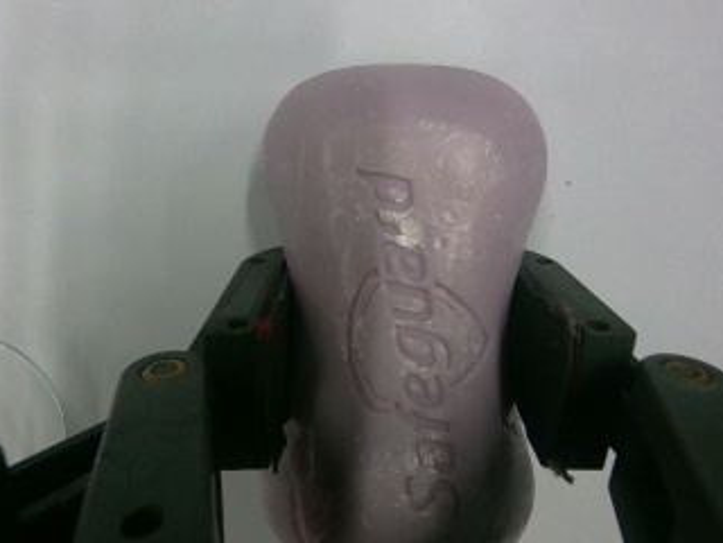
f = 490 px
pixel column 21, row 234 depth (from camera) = 11.0 centimeters
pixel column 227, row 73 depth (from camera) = 10.8 centimeters
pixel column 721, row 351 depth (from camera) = 11.5 centimeters
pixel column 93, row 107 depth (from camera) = 10.9 centimeters
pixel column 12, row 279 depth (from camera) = 11.1 centimeters
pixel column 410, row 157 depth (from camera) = 7.3 centimeters
